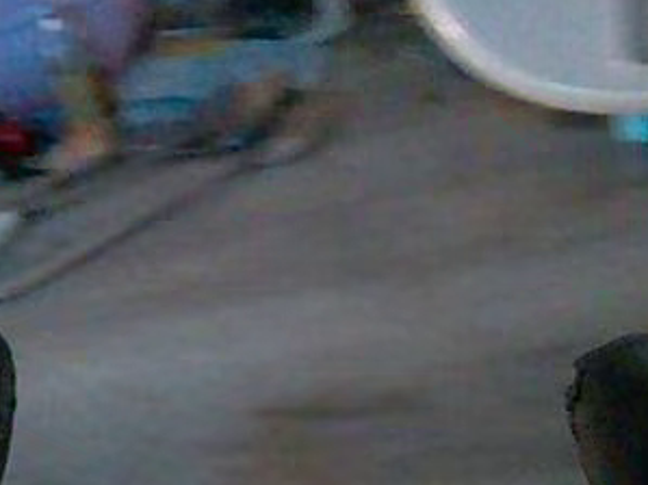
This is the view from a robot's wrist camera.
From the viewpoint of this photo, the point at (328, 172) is 362 mm away.
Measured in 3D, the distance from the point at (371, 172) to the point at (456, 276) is 91 mm.
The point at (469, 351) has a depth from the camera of 238 mm.
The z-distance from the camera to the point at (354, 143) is 378 mm.
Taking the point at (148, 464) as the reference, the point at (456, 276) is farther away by 48 mm.
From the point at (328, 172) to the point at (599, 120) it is 103 mm.
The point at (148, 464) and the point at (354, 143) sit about 192 mm from each other.
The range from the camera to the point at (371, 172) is 353 mm.
